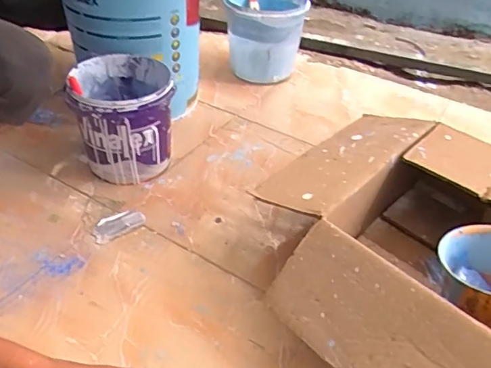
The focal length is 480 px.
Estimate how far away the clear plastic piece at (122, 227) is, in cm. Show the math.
Edge pixels: (93, 236), (142, 213)
Physical size ≈ 9.5 cm
Apparent size = √((142 - 93)² + (236 - 213)²) = 54 px
Distance = focal length × physical size / apparent size = 480 × 9.5 / 54 = 84.4 cm
